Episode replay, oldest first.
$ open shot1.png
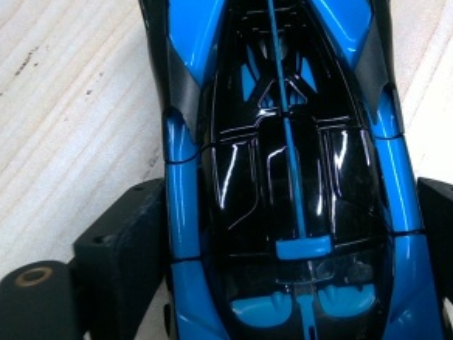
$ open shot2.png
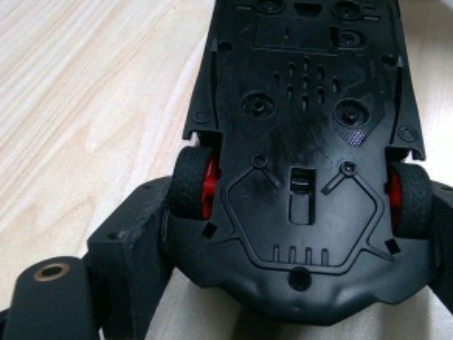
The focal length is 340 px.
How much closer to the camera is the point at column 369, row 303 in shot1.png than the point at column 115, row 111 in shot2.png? 84 millimeters.
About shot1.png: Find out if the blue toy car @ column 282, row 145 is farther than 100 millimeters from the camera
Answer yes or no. No.
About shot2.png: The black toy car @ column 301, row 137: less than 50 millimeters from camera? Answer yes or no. No.
